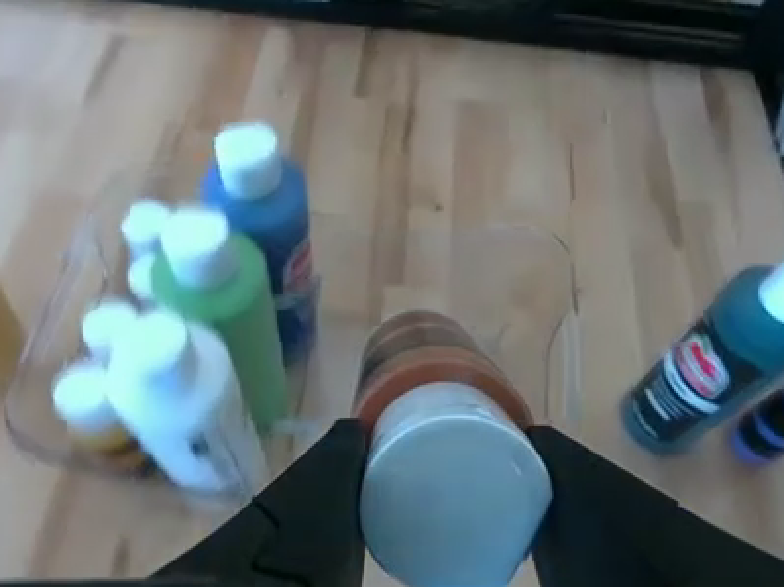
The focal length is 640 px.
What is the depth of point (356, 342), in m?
0.421
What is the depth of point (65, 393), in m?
0.283
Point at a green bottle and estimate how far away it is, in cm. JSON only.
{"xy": [213, 287], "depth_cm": 26.5}
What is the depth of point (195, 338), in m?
0.247
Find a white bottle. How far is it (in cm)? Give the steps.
Position in the image: (173, 391)
Edges: (128, 429), (239, 388)
Span in pixels = √((239 - 128)² + (429 - 388)²) = 118 px
Physical span ≈ 4.4 cm
Depth = focal length · physical span / span in pixels = 640 · 4.4 / 118 = 23.9 cm
